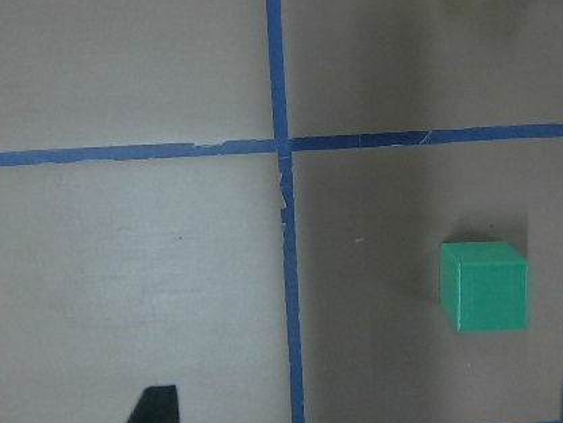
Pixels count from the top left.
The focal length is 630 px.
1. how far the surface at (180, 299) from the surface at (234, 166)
4.2 inches
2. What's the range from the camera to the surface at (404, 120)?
17.4 inches
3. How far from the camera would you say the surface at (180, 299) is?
18.7 inches
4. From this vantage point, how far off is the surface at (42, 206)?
18.0 inches
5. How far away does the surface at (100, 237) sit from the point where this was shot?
18.2 inches
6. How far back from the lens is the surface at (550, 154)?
17.6 inches
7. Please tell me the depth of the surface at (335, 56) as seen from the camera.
16.9 inches
